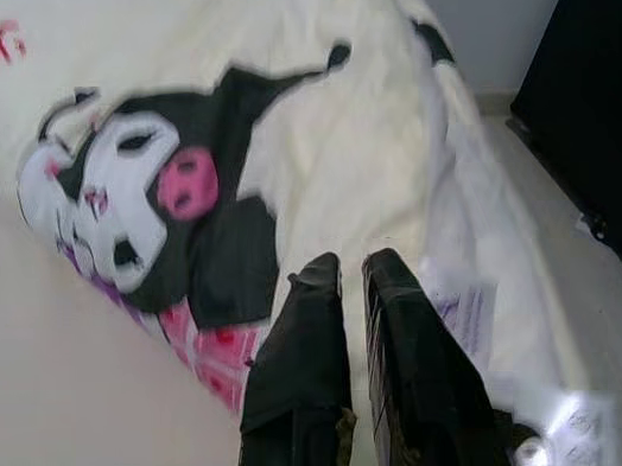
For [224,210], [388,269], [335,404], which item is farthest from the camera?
[224,210]

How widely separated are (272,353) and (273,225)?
0.19 meters

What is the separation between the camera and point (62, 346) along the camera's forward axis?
308 millimetres

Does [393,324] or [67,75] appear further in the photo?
[67,75]

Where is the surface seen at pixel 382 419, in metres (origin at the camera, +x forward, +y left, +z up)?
(0.076, -0.011, -0.029)

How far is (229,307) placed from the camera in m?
0.26

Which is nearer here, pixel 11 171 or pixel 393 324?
pixel 393 324

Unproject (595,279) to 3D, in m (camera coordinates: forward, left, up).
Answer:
(0.984, -0.569, -0.092)

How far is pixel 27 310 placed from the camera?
0.32 m

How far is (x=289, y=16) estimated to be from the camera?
34.6cm

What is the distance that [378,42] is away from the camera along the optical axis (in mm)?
336

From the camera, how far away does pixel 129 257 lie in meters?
0.28

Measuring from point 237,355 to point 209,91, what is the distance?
0.17m

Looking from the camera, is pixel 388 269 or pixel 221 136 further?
pixel 221 136

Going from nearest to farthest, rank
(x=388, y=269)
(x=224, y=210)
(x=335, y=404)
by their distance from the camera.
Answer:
(x=335, y=404) → (x=388, y=269) → (x=224, y=210)

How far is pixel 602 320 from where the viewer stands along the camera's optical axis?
36.74 inches

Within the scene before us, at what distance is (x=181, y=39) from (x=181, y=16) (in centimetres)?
3.1

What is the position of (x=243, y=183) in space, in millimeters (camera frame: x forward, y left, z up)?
(278, 39, 29)

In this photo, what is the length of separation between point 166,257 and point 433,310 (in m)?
0.22

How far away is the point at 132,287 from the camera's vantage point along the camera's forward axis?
0.926 feet

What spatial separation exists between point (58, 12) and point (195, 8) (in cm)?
10.5

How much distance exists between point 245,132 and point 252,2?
135 mm

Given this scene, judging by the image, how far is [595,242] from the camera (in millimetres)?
1033
